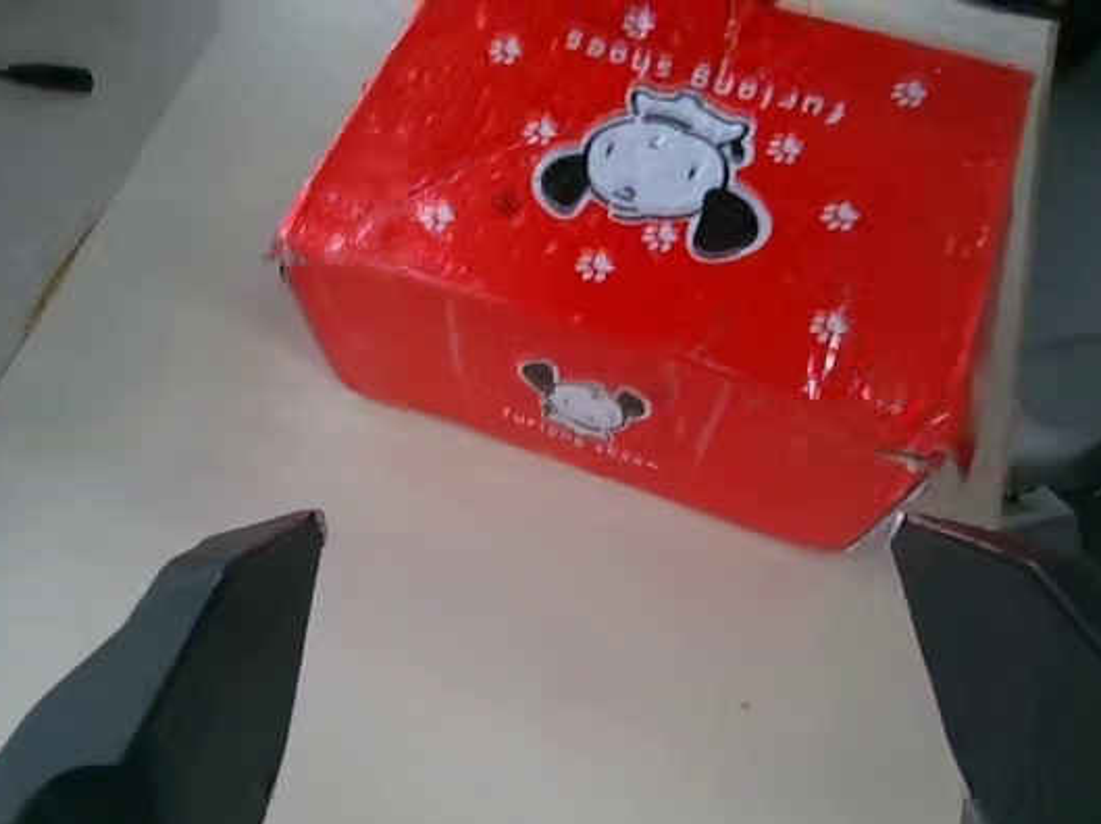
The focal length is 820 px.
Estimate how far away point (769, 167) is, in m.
0.237
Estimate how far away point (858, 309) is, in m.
0.219
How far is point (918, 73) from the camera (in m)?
0.249
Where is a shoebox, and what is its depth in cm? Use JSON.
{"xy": [677, 250], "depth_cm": 22.7}
